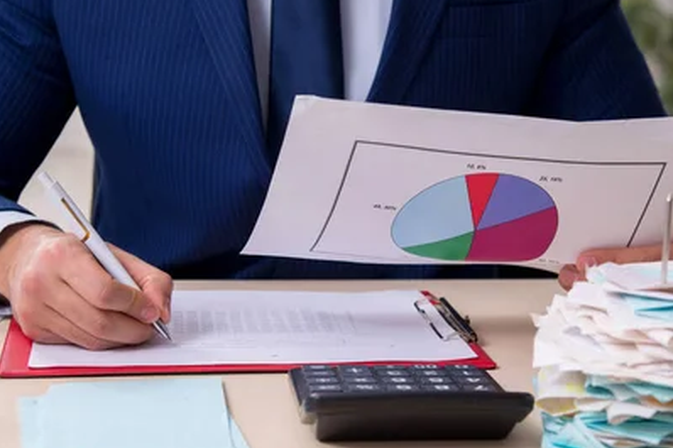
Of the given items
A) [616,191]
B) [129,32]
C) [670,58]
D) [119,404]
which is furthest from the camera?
[670,58]

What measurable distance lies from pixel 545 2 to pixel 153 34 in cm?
46

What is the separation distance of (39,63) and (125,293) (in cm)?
52

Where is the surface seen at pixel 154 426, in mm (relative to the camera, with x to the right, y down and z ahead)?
(-123, 137, 853)

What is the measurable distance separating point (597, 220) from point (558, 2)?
1.57ft

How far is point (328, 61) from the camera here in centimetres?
139

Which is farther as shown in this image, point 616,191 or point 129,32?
point 129,32

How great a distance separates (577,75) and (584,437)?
811 mm

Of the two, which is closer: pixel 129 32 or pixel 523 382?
pixel 523 382

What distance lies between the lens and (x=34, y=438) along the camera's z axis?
2.76ft

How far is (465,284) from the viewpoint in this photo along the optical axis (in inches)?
53.2

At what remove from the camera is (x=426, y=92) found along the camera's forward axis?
145cm

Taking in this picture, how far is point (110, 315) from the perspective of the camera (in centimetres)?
103

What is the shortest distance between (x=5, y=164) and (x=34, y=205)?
3056mm

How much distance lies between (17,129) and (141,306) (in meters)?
0.47

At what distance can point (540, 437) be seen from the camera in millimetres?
871

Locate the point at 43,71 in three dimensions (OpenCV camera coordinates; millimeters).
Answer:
(-336, -174, 1447)

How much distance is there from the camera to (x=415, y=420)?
840 mm

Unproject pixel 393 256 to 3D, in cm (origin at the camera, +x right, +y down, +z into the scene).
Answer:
(5, 3, 112)

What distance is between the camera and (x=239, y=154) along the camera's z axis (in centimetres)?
138

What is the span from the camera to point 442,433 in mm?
858

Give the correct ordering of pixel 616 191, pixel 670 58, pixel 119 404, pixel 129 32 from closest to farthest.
pixel 119 404
pixel 616 191
pixel 129 32
pixel 670 58

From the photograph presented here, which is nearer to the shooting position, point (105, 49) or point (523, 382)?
point (523, 382)
